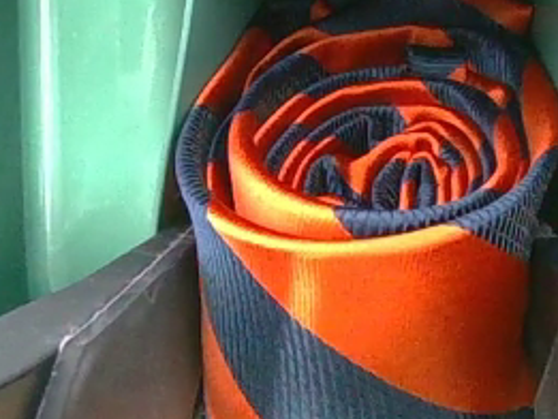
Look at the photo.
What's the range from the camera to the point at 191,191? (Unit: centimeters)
The point at 191,191 sits about 12.1 centimeters away.
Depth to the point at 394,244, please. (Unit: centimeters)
Somewhere near 10.7 centimeters.
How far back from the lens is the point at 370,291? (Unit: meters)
Close to 0.110 meters.
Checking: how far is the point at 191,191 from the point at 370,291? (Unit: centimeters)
~3.0 centimeters
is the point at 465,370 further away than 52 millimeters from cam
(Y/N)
Y
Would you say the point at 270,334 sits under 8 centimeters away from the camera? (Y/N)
N
